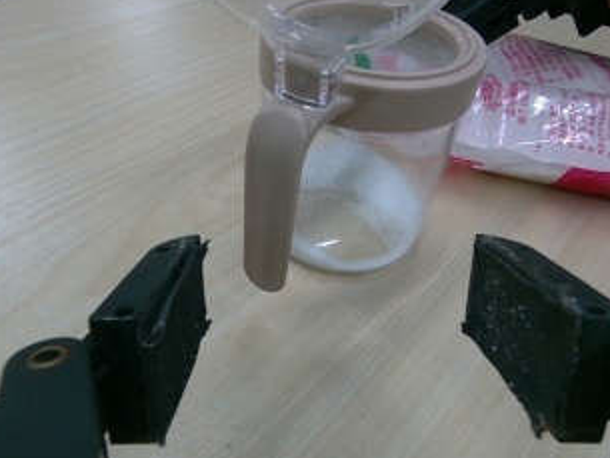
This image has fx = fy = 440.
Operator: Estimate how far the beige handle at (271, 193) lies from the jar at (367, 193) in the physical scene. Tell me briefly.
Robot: My estimate is 48 millimeters.
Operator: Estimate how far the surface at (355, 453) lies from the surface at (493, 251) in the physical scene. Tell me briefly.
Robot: My estimate is 89 millimeters.
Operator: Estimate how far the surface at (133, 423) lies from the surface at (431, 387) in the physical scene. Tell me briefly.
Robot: My estimate is 121 millimeters.
